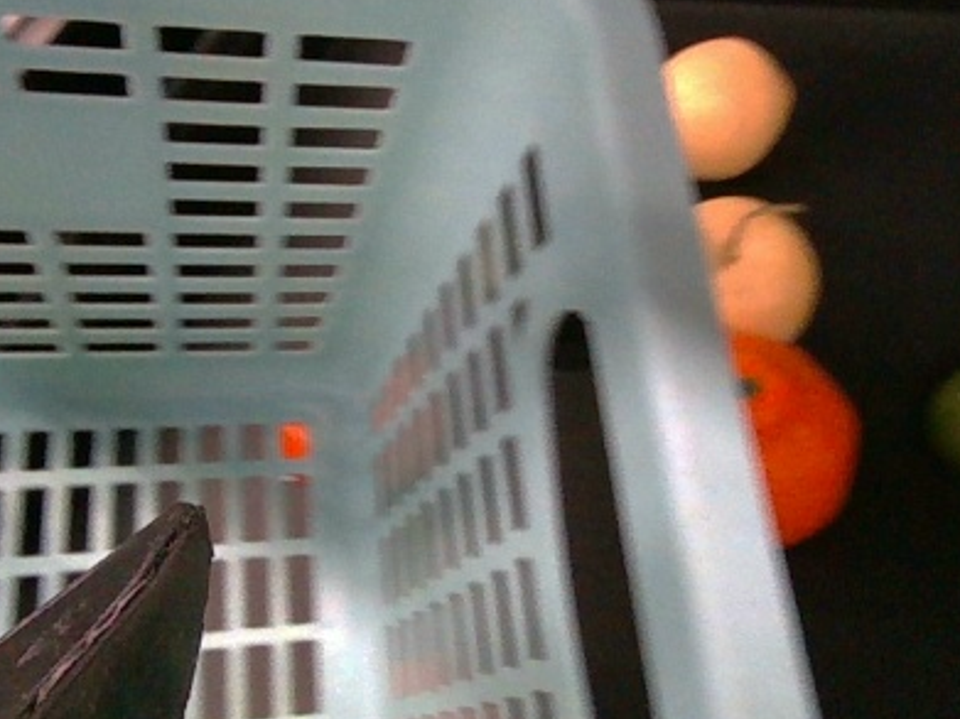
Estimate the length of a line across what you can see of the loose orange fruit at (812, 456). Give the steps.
Physical span: about 7.9 cm
Edges: (784, 342), (829, 523)
Span in pixels = sqrt((829 - 784)^2 + (523 - 342)^2) = 187 px
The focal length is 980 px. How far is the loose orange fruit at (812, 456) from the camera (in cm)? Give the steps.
Depth = focal length * physical span / span in pixels = 980 * 7.9 / 187 = 41.4 cm
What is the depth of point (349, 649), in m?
0.316
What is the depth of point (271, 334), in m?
0.317
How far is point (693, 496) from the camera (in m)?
0.160
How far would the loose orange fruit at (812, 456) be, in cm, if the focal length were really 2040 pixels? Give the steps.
Depth = focal length * physical span / span in pixels = 2040 * 7.9 / 187 = 86.2 cm
